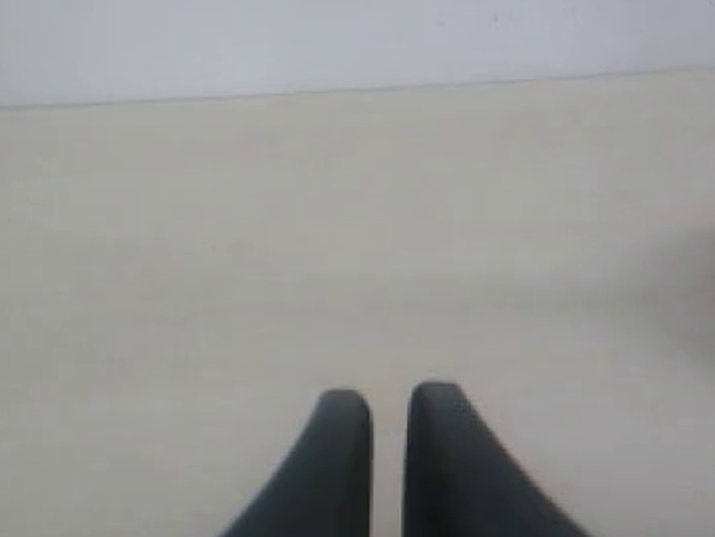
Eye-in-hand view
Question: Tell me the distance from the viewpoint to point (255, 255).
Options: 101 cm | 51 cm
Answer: 51 cm

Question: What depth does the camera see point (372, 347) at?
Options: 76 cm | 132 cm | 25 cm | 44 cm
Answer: 44 cm

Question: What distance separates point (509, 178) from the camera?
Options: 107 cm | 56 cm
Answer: 56 cm

